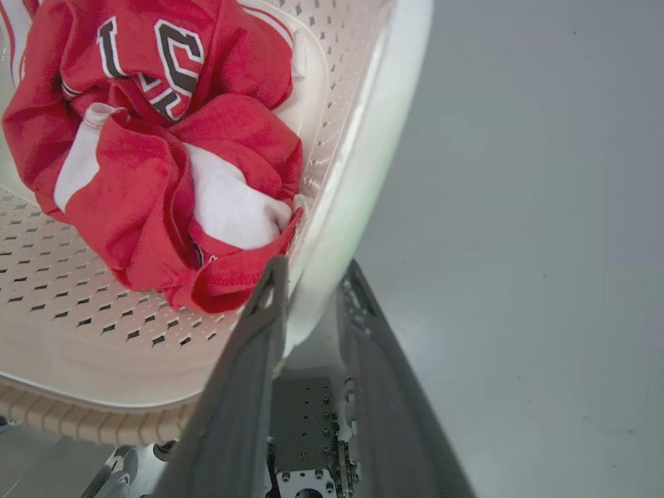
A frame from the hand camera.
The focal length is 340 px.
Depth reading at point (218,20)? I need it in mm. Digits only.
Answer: 188
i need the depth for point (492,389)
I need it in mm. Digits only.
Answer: 432
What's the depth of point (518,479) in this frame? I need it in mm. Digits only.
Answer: 451
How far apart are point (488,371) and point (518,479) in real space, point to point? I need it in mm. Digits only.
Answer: 162
